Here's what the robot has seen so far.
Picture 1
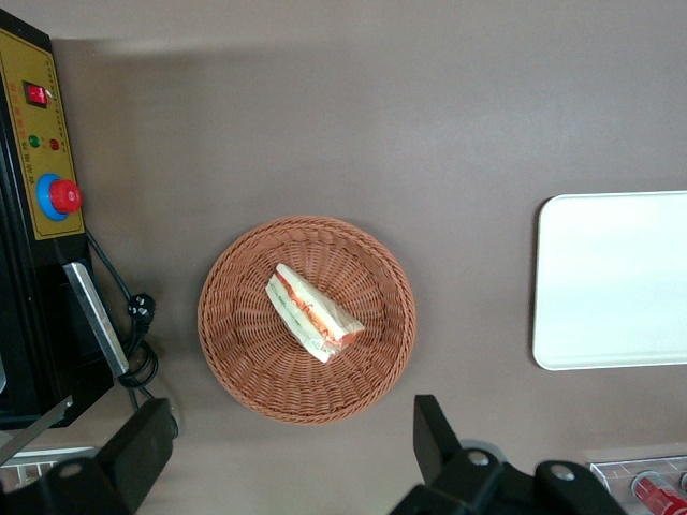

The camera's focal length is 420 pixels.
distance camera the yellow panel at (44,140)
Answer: Seen from the camera, the yellow panel at (44,140) lies at a depth of 50.4 cm.
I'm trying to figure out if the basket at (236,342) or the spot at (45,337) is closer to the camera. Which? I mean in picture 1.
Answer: Depth-wise, of the basket at (236,342) and the spot at (45,337), the nearer is the spot at (45,337).
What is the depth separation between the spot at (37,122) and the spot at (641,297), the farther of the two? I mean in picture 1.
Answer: Measured from the camera, the spot at (641,297) sits behind the spot at (37,122) by 12.8 cm.
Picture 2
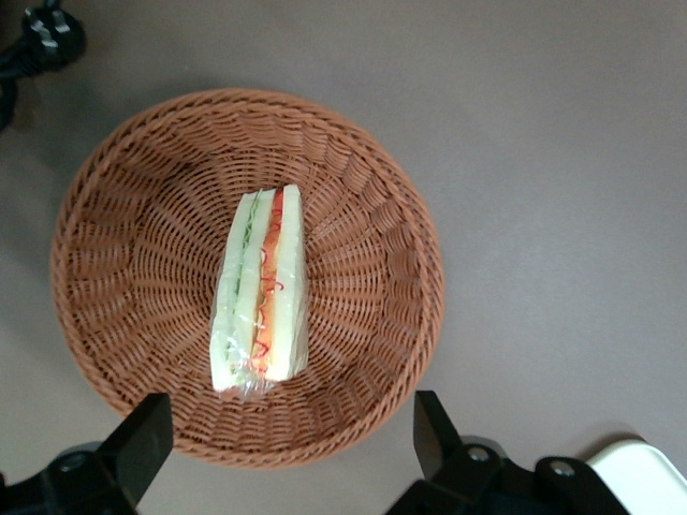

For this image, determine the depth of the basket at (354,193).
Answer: The estimated depth of the basket at (354,193) from the camera is 33.6 cm.
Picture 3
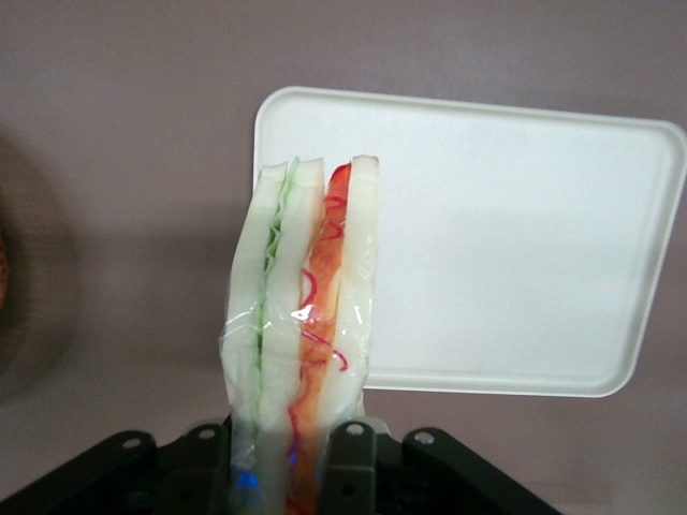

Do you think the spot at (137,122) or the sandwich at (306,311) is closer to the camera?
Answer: In the comparison between the spot at (137,122) and the sandwich at (306,311), the closer to the camera is the sandwich at (306,311).
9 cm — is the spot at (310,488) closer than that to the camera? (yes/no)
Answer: no
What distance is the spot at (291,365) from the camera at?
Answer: Relative to the camera, the spot at (291,365) sits at a depth of 12.8 cm.
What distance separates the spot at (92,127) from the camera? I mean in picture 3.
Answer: Measured from the camera, the spot at (92,127) is 35.3 cm away.
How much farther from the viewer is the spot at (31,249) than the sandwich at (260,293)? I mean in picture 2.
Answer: From the viewpoint, the spot at (31,249) is farther than the sandwich at (260,293) by approximately 8.9 cm.
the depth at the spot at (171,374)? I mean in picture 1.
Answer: The spot at (171,374) sits 62.7 cm from the camera.
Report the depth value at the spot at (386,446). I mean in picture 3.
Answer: Measured from the camera, the spot at (386,446) is 11.6 cm away.
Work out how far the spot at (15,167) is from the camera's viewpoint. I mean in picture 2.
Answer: The estimated depth of the spot at (15,167) from the camera is 34.6 cm.
